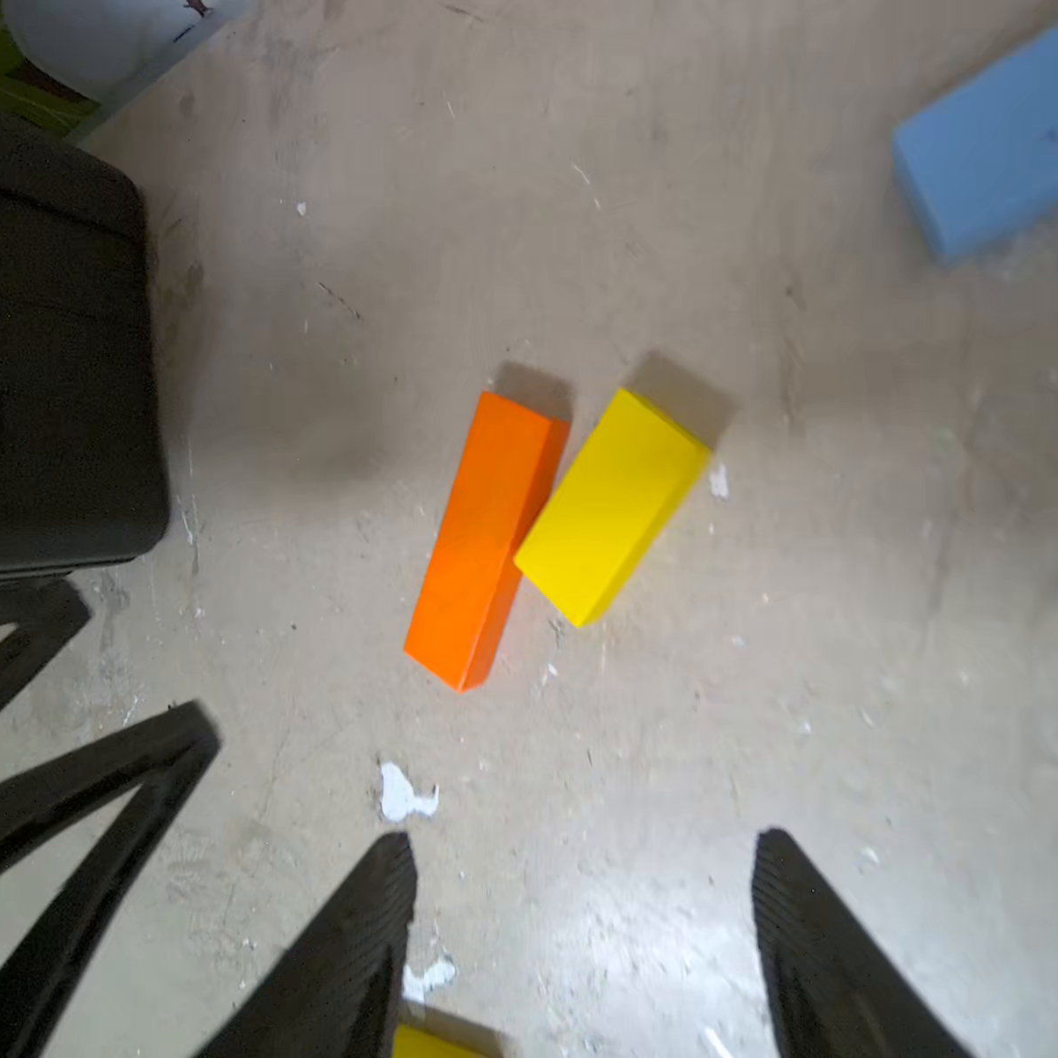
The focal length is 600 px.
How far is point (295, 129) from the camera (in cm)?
25.5
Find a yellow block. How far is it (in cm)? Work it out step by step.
Location: (637, 468)
Opposite edges: (547, 597), (668, 418)
Apparent span = √((668 − 547)² + (597 − 418)²) = 216 px
Physical span ≈ 6.1 cm
Depth = focal length × physical span ÷ apparent span = 600 × 6.1 ÷ 216 = 16.9 cm
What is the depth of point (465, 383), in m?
0.214
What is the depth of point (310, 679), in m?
0.253
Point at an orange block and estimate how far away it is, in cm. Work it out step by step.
Location: (513, 446)
Opposite edges: (442, 680), (526, 408)
Apparent span = √((526 − 442)² + (680 − 408)²) = 285 px
Physical span ≈ 8.9 cm
Depth = focal length × physical span ÷ apparent span = 600 × 8.9 ÷ 285 = 18.7 cm
